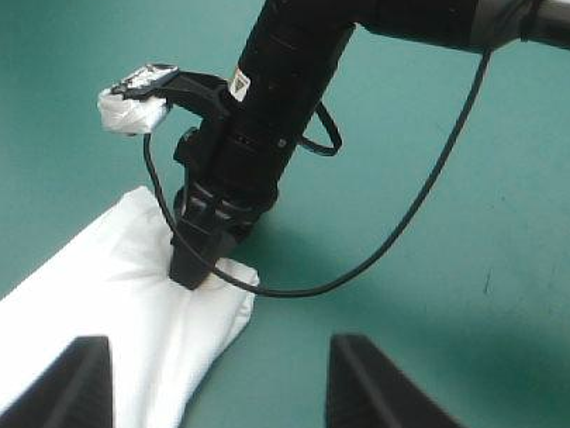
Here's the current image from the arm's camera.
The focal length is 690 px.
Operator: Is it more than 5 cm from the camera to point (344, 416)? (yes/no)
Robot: Yes
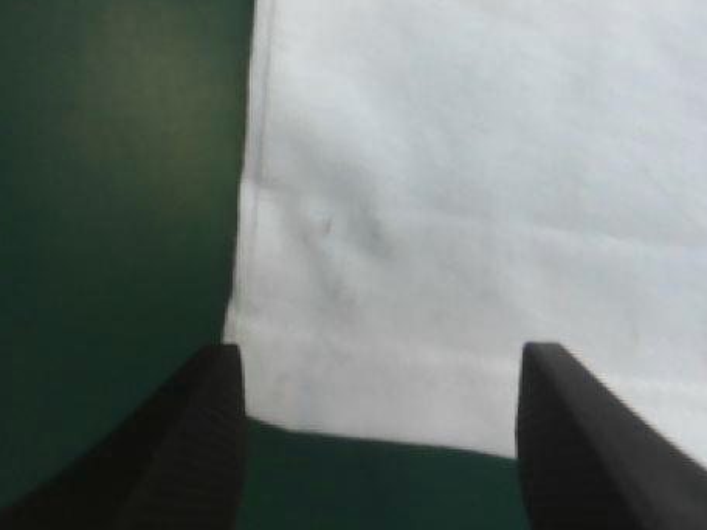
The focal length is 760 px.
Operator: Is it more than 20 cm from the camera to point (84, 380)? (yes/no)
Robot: No
